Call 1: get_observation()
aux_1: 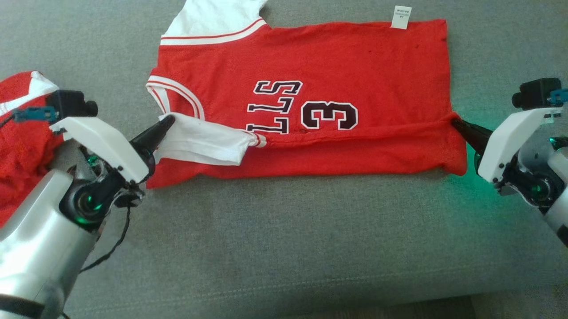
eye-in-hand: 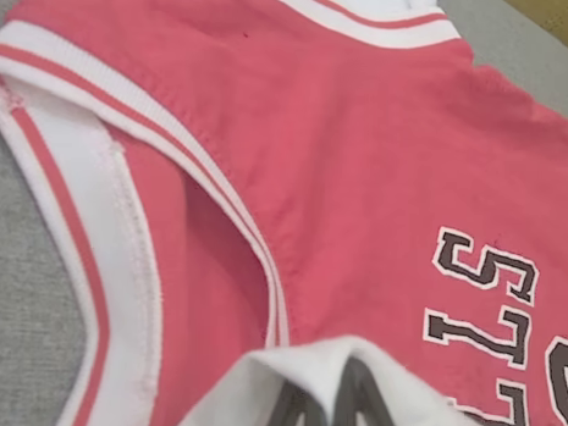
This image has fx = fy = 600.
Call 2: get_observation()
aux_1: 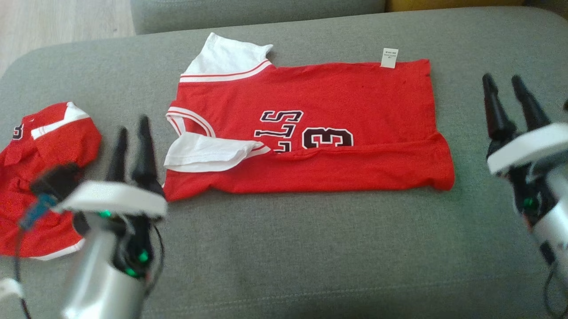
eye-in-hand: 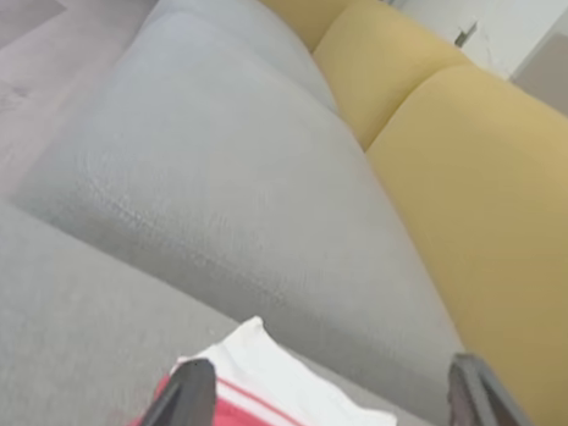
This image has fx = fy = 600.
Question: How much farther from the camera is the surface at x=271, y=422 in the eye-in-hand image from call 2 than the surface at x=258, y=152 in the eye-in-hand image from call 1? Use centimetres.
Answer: 11.8

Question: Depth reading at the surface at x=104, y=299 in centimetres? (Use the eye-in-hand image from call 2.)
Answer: 34.4

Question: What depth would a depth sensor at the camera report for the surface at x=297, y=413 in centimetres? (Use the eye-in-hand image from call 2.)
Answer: 34.0

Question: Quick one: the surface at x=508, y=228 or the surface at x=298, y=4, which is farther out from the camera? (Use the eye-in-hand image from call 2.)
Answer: surface at x=298, y=4

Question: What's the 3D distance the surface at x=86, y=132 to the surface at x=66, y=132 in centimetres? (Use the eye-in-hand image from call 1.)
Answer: 0.4

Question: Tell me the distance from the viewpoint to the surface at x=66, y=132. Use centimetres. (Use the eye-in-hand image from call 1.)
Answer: 15.0

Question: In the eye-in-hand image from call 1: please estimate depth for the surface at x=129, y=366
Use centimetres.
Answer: 13.4

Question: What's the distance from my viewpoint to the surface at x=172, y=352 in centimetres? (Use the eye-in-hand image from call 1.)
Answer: 13.8

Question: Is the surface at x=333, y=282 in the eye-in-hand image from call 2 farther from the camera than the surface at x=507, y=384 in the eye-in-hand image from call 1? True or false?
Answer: True.

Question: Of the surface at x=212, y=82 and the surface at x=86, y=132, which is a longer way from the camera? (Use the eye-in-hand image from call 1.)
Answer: surface at x=212, y=82

